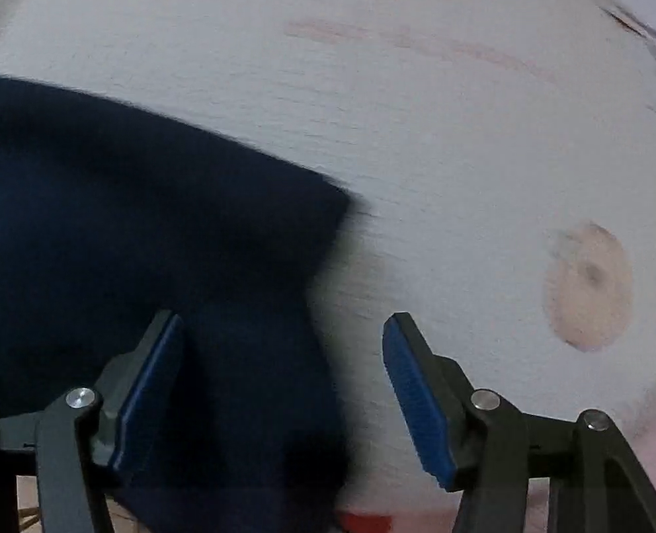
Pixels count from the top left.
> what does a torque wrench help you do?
it lets you tighten a bolt to a set amount of torque.
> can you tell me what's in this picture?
a two-fingered gripper with blue pads is at a piece of dark navy fabric lying on a pale, worn-looking surface with a round tan mark.
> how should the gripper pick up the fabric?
pinch a loose fold gently
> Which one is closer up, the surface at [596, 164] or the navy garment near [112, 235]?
the navy garment near [112, 235]
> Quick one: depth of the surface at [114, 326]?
112 mm
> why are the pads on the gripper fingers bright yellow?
they're blue, not yellow
